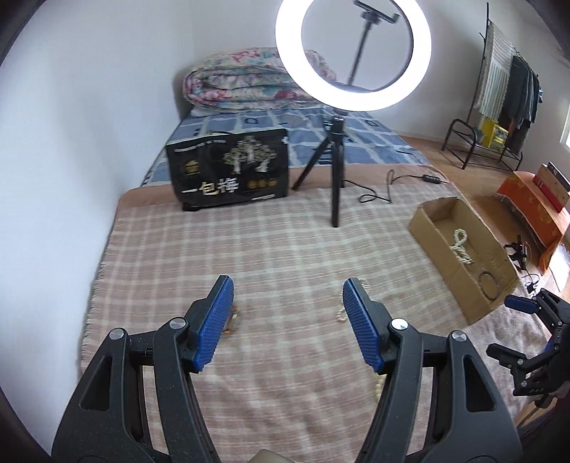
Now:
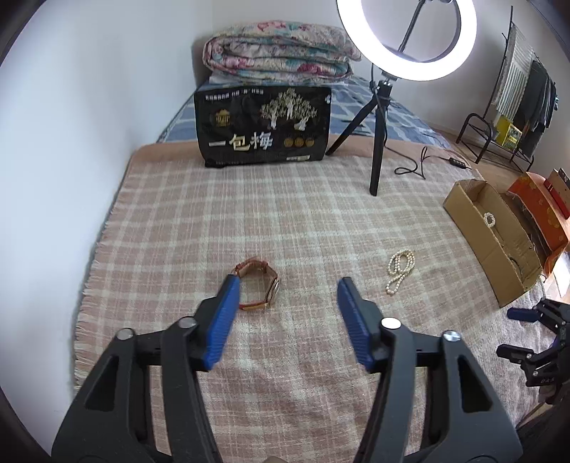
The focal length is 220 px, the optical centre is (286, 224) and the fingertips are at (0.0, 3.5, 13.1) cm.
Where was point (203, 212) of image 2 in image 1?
[180, 254]
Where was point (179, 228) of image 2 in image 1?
[161, 268]
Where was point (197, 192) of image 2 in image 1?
[176, 235]
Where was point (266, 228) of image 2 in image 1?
[231, 267]
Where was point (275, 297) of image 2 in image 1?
[235, 326]
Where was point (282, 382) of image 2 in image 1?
[241, 394]
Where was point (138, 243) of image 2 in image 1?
[129, 281]
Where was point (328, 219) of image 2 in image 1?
[285, 256]
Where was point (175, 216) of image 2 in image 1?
[158, 257]
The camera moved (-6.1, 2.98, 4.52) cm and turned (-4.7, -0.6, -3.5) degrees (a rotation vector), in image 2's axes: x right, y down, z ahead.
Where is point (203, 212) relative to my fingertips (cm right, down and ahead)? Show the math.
Same point in image 1: (180, 254)
Lens distortion: too large to triangulate
Depth by eye ~ 31.1 cm
Right of the camera ~ -12.2 cm
Down from the camera ~ -1.8 cm
From the fingertips = (right, down, depth) - fingertips = (-12.2, -1.8, 31.1) - (0.0, 3.5, 13.1) = (-12.2, -5.3, 18.0) cm
If I closed now, would that point be between the fingertips? no
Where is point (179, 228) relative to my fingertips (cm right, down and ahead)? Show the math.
Same point in image 1: (161, 268)
Lens distortion: too large to triangulate
Depth by eye ~ 28.9 cm
Right of the camera ~ -15.4 cm
Down from the camera ~ 0.5 cm
From the fingertips = (right, down, depth) - fingertips = (-15.4, 0.5, 28.9) - (0.0, 3.5, 13.1) = (-15.4, -3.0, 15.8) cm
If I closed now, would that point be between the fingertips? no
